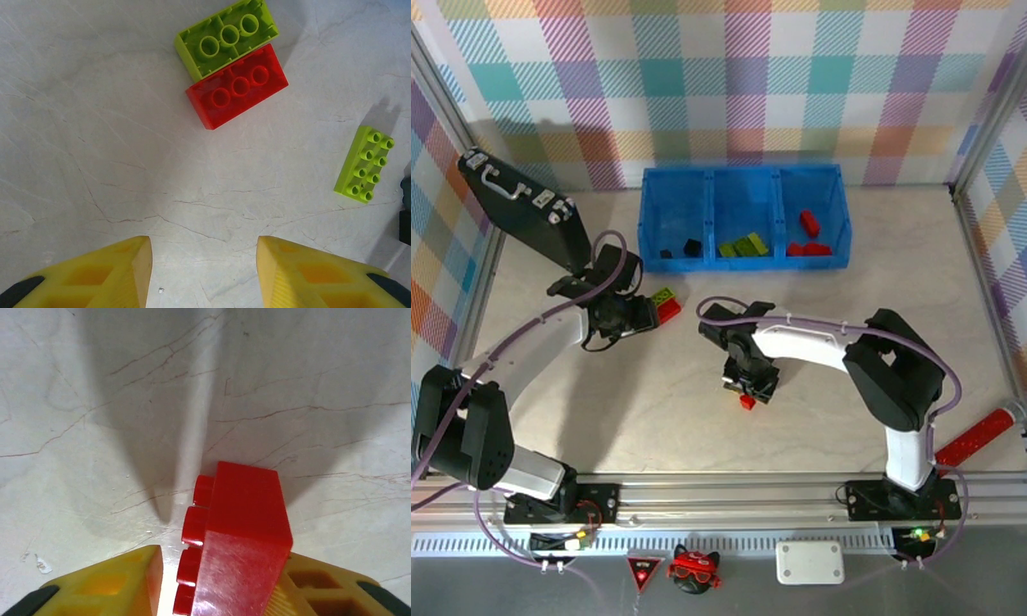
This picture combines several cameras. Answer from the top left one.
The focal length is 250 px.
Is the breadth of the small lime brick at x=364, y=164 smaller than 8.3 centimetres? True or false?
True
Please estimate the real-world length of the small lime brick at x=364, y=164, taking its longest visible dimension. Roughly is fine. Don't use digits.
Six centimetres
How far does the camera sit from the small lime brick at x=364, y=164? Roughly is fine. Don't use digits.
Twenty-two centimetres
